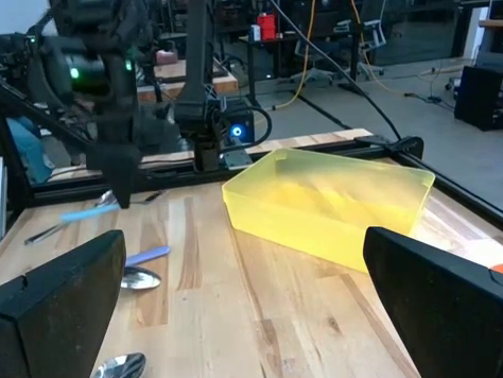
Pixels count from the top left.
Shift needed to aim at the spoon at x=119, y=366, excluding any forward motion?
(a) right by 10 centimetres, up by 21 centimetres
(b) left by 10 centimetres, down by 21 centimetres
(c) right by 10 centimetres, down by 21 centimetres
(d) left by 10 centimetres, up by 21 centimetres

b

Distance from the jaw tips to the spoon at x=119, y=366 along the approach axis?
(a) 14 centimetres
(b) 20 centimetres
(c) 7 centimetres
(d) 10 centimetres

a

